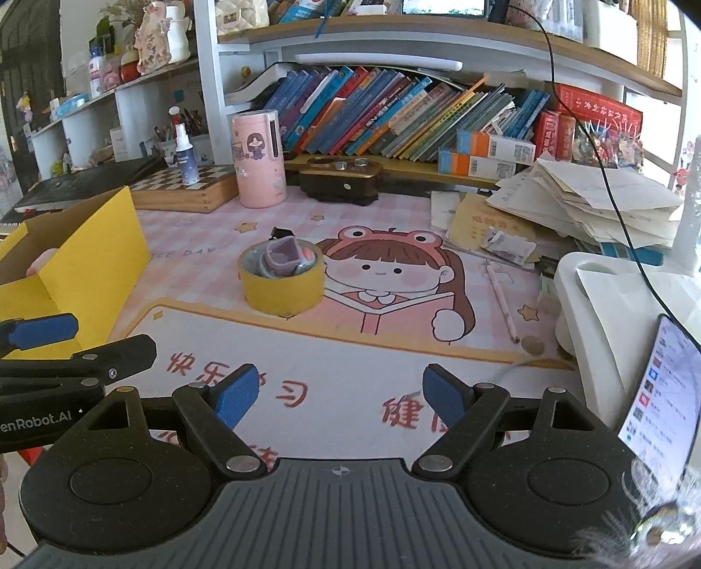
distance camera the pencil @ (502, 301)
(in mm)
311 mm
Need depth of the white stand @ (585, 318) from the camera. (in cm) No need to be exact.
20 cm
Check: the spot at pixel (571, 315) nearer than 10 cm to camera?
No
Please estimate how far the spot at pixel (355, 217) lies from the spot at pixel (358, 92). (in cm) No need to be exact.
28 cm
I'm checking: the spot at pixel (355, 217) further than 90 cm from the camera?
No
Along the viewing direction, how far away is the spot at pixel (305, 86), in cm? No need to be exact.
56 cm
